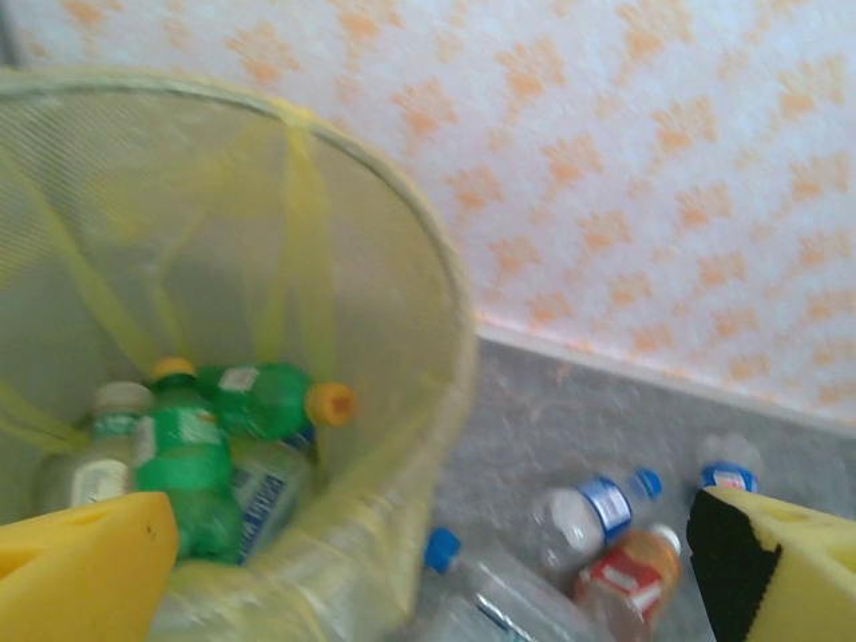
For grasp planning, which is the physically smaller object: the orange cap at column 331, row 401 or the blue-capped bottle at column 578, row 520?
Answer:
the orange cap
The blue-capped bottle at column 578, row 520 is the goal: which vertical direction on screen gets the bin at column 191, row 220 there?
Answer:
down
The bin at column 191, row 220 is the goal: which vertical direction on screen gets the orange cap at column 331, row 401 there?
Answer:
up
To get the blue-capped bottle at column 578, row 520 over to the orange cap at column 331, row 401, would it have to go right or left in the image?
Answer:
left
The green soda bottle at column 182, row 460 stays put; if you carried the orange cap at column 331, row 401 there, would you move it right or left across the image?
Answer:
left
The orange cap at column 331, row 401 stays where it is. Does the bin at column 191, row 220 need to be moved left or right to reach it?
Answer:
right
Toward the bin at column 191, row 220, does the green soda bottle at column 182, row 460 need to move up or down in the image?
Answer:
up
